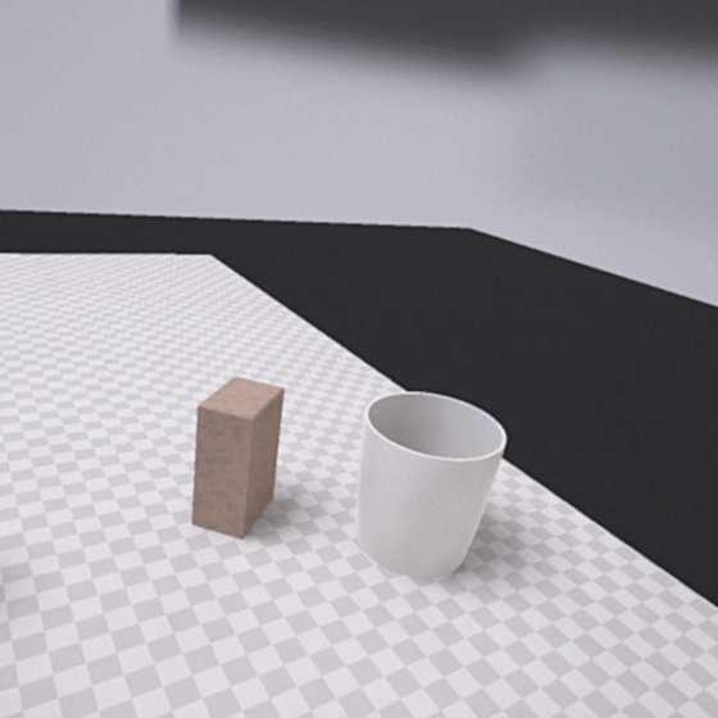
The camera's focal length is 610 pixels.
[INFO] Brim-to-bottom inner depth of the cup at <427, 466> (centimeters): 5.8
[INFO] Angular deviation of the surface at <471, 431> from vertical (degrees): 2
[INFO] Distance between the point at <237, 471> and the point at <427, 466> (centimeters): 7.9
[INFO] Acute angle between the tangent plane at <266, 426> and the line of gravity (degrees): 0
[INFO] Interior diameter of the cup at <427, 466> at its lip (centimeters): 5.8
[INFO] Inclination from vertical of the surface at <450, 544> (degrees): 7
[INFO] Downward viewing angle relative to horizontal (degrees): 21
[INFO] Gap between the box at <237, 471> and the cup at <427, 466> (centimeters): 3.8
